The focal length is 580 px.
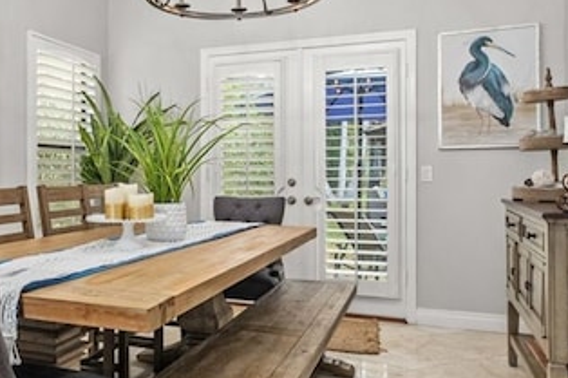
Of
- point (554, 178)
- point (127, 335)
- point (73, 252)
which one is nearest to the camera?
point (73, 252)

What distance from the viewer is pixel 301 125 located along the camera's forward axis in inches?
184

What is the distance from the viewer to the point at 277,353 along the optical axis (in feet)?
6.80

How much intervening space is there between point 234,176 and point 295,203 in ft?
1.79

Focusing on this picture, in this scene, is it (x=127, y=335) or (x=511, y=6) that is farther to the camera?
(x=511, y=6)

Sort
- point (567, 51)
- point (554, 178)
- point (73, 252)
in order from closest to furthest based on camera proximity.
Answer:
point (73, 252) < point (554, 178) < point (567, 51)

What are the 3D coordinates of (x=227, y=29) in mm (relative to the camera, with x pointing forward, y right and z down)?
(4755, -482, -1314)

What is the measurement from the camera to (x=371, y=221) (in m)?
4.58

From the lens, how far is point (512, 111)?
169 inches

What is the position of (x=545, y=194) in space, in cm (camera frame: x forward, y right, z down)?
(312, 125, 2)

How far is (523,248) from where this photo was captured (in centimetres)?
297

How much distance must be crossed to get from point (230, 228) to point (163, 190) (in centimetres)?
62

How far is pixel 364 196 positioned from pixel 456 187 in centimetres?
64

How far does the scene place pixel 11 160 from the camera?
3.77 metres

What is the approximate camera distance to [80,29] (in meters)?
4.58

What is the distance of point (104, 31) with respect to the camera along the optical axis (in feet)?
16.2

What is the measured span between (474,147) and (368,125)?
75 centimetres

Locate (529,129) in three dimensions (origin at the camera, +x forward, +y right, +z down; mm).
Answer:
(4252, 1612, -409)

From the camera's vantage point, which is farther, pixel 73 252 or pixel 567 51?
pixel 567 51

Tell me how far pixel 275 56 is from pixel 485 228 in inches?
78.3

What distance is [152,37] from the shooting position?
16.1 feet

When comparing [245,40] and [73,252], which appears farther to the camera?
[245,40]

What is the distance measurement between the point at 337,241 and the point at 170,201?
7.85ft
